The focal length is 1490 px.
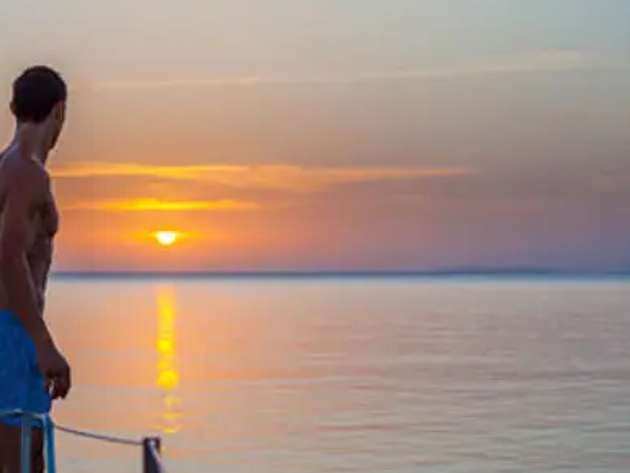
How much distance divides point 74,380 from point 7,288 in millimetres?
35273

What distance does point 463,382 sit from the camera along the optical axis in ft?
125

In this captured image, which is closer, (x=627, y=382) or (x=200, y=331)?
(x=627, y=382)

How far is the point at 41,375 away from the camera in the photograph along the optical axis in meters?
4.93

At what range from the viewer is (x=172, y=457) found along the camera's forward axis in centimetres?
2318

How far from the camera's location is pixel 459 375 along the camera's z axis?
40.8 m

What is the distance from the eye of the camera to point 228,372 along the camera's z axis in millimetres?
42952

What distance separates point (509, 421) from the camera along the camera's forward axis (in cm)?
2796

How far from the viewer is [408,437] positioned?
2516cm

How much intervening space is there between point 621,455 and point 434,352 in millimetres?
29701

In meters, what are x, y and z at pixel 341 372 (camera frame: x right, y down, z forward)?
(0.73, 3.79, 41.57)

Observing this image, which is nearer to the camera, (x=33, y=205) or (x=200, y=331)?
(x=33, y=205)

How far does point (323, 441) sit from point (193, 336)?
153 ft

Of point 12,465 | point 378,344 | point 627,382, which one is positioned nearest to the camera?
point 12,465

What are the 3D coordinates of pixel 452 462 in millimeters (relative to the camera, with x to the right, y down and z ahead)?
(1986, 3268, 21627)

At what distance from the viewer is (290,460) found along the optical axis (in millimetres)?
21833

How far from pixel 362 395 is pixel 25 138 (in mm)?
28924

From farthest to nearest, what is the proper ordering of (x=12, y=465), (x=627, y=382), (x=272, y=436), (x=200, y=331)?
(x=200, y=331)
(x=627, y=382)
(x=272, y=436)
(x=12, y=465)

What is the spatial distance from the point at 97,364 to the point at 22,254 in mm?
44156

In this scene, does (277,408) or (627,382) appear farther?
(627,382)

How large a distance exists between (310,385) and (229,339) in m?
29.5

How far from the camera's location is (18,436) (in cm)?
490

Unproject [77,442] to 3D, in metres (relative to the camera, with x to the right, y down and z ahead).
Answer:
(-3.87, 3.36, 24.13)
